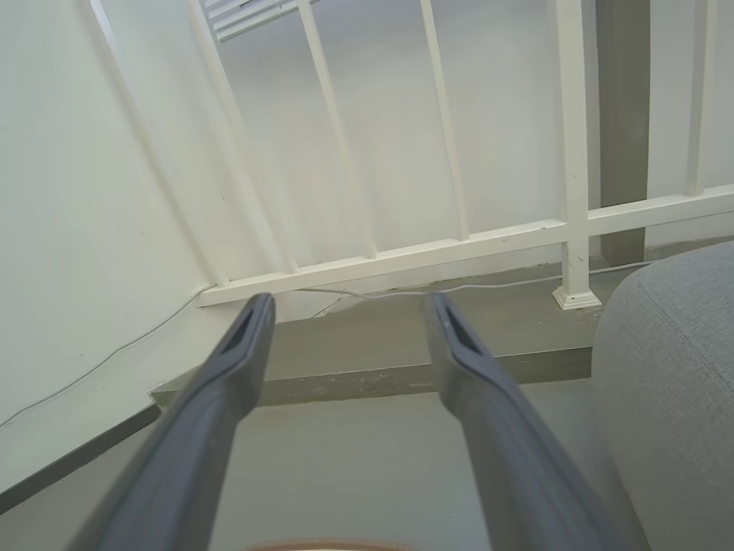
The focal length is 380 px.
Guess how far point <726, 454> is from the lens. [cm]
Answer:
25.6 centimeters
Please report the distance between the lens and point <299, 122>. [cm]
Answer:
89.9 centimeters
is point <478, 529> behind point <391, 422> depth-wise
(Y/N)
Answer:
N
Note to self: check how much farther point <612, 259> is from the camera than point <70, 73>. [cm]
Answer:
24.0 centimeters
